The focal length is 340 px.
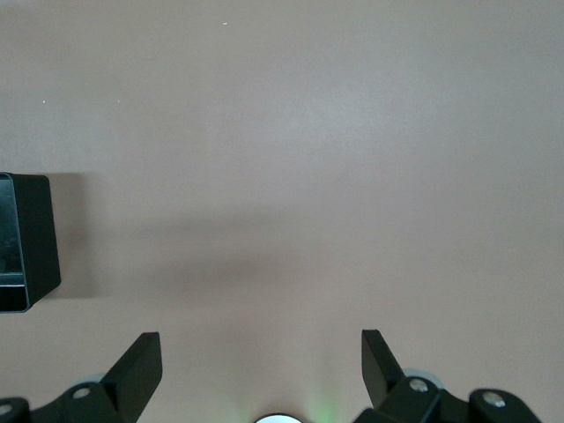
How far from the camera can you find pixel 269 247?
26.48 inches

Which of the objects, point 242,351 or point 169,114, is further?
point 242,351

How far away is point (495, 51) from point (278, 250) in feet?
1.781

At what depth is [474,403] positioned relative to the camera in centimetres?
9.5

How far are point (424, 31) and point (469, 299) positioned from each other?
52.3 cm

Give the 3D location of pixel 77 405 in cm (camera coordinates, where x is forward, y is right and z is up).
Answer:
(9.7, -6.0, -5.6)

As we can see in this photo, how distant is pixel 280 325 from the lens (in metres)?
0.698

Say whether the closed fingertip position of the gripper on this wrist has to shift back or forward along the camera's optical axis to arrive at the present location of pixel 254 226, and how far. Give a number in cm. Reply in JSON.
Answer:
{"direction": "forward", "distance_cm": 50.2}

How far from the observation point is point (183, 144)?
0.642 meters

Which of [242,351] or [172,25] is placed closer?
[172,25]

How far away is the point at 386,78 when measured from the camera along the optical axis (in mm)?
622

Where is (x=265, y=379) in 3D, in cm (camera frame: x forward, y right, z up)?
(71.7, -3.9, -35.2)

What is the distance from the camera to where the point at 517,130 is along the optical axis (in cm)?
63.6

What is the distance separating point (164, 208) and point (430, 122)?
532 mm

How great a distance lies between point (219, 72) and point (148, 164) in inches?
8.58

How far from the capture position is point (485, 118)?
632 mm

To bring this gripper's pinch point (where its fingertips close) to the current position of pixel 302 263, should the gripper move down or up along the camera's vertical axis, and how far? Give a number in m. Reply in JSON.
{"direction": "down", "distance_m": 0.041}

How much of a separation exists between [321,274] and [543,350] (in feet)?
1.620

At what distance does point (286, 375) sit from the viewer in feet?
2.349

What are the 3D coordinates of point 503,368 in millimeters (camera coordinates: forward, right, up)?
(710, 462, -328)

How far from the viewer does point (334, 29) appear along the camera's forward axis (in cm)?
60.9

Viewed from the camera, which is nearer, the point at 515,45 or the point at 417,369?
the point at 515,45

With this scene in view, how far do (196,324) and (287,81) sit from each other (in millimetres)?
512

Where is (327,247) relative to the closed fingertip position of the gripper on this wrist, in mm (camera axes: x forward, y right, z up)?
(508, 96, -8)

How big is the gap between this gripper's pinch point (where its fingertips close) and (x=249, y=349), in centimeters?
59.0
